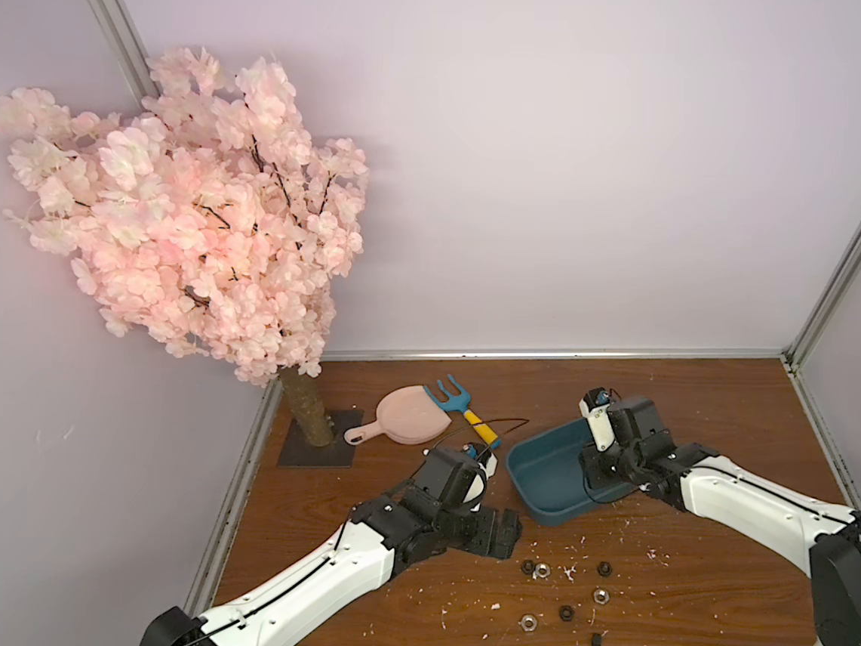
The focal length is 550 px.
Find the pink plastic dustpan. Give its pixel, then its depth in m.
(406, 415), 1.135 m
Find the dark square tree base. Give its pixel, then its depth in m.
(339, 452), 1.073 m
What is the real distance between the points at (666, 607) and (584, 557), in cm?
15.0
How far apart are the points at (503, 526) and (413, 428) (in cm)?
42.2
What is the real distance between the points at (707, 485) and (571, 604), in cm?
37.4
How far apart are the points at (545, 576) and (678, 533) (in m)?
0.247
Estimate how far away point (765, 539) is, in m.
0.557
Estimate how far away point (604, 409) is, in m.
0.733
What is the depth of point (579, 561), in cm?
92.8
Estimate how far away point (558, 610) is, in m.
0.873
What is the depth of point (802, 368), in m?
1.258
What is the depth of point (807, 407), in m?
1.191
